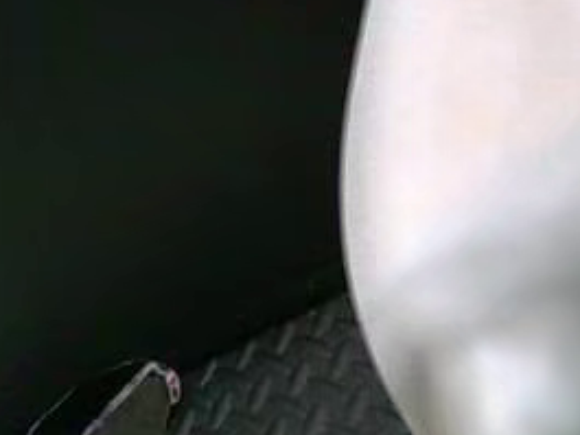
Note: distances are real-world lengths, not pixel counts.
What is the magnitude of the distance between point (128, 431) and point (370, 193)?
0.810 ft

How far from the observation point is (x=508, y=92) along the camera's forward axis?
0.31 meters

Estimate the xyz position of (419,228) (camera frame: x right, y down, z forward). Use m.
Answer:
(0.046, 0.004, 0.315)

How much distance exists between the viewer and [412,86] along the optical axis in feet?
1.08

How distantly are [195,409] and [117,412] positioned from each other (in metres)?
0.74

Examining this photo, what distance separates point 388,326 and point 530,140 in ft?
0.27

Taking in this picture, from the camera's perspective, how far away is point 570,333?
274 mm

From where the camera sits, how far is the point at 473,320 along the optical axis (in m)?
0.29

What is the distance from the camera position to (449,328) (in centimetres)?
29.7

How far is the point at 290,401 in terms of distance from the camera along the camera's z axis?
78.2cm

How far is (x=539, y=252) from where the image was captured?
28.7 cm

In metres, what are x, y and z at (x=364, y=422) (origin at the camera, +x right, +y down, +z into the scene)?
(0.064, 0.176, 0.751)

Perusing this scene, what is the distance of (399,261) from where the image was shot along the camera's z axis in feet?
1.04

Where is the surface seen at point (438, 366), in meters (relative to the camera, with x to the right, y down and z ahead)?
(0.051, 0.051, 0.299)

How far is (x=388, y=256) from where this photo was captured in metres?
0.32

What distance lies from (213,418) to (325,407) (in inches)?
4.17
